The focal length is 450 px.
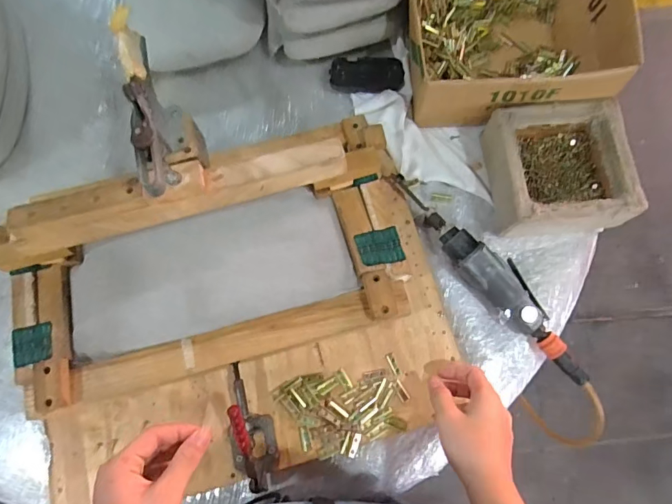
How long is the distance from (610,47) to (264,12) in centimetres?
51.2

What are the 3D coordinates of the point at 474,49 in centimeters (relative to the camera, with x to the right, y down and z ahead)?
(22.2, -32.3, 71.3)

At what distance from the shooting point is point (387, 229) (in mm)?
585

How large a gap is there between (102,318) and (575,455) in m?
1.260

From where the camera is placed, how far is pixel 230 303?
0.553m

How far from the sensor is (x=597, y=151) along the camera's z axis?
2.081 ft

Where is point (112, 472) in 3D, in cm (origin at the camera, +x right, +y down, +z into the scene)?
(-18.6, 18.4, 37.2)

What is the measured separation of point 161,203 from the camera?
0.512m

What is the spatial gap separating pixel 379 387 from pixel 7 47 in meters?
0.746

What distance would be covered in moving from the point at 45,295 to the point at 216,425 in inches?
10.90

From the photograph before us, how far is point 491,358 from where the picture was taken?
23.69 inches

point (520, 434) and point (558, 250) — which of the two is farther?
point (520, 434)

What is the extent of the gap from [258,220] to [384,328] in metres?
0.217

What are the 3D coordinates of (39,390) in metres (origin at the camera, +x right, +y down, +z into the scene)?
(-0.345, 0.161, 0.520)

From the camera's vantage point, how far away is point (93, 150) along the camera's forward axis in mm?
704

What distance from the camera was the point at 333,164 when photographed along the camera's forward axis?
0.551 metres

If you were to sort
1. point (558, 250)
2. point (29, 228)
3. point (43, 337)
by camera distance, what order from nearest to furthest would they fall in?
point (29, 228), point (43, 337), point (558, 250)

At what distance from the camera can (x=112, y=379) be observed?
543mm

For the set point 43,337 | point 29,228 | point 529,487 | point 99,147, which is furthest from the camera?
point 529,487

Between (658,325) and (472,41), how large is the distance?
3.957 ft

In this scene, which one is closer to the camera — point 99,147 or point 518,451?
point 99,147

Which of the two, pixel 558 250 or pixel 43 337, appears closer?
pixel 43 337

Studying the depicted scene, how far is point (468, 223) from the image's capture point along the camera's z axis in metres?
0.647
